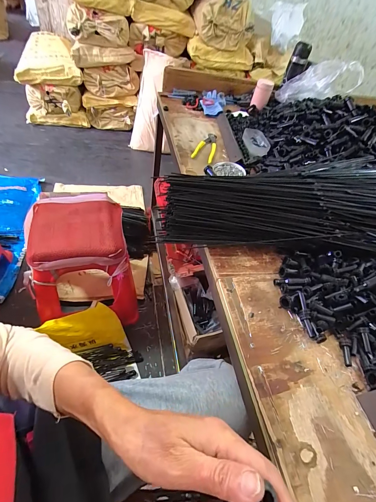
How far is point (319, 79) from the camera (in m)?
0.929
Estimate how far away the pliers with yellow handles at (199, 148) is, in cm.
81.0
